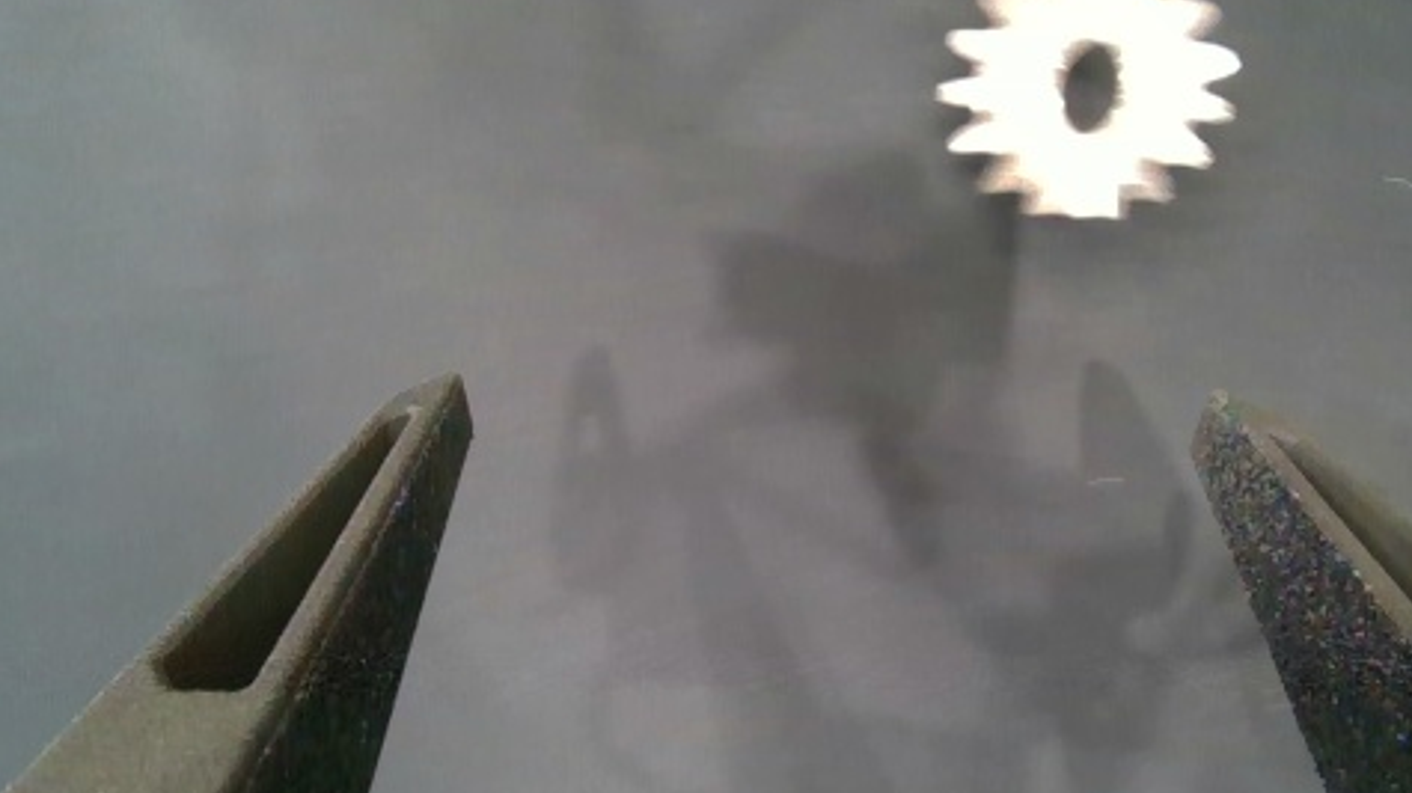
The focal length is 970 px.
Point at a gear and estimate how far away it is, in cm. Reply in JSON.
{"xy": [1104, 1], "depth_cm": 15.1}
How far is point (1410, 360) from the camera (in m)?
0.188
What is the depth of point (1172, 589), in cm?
20.1
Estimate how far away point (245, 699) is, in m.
0.075
